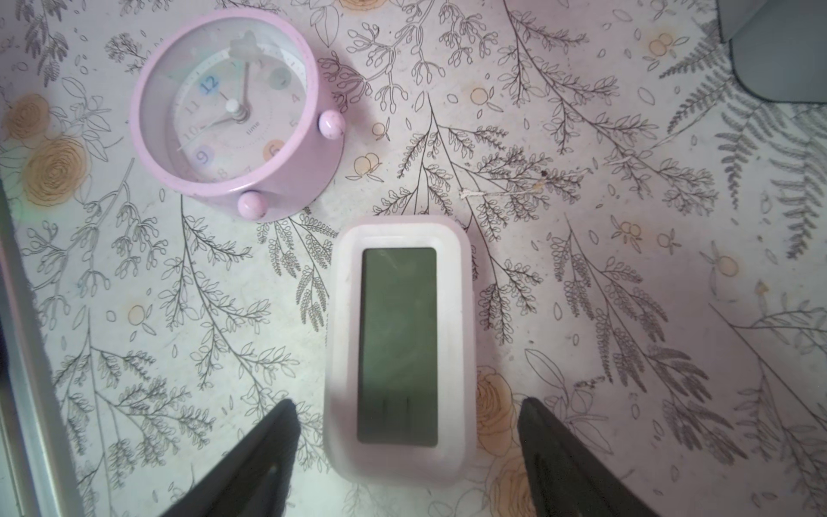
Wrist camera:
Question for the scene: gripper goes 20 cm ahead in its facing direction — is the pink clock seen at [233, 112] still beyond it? no
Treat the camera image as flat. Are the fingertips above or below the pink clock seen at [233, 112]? In the camera image, the fingertips are below the pink clock seen at [233, 112].
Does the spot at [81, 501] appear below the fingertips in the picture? Yes.
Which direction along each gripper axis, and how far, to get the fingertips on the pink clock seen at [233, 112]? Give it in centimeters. It's 7.8 cm left, 8.3 cm up and 7.6 cm forward in the gripper's frame.
